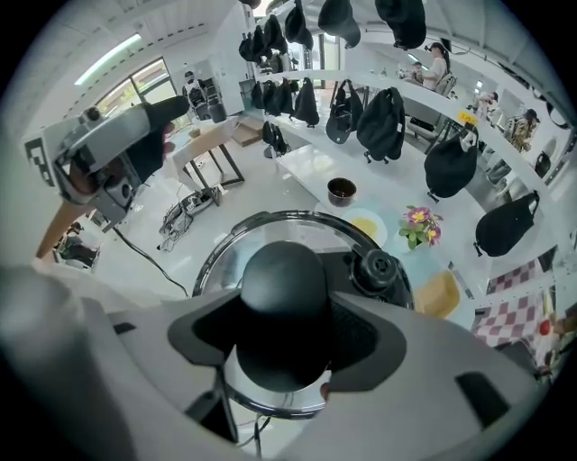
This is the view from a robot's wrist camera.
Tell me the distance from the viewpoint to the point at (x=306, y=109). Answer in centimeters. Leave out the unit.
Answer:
58.0
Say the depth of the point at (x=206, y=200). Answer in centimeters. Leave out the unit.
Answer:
150.4
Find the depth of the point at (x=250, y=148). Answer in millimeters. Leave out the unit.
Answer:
2235
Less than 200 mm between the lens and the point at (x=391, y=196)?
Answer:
nope
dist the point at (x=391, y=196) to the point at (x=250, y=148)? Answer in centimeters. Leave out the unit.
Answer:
248.2
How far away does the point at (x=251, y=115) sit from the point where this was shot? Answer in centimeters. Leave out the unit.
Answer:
287.6
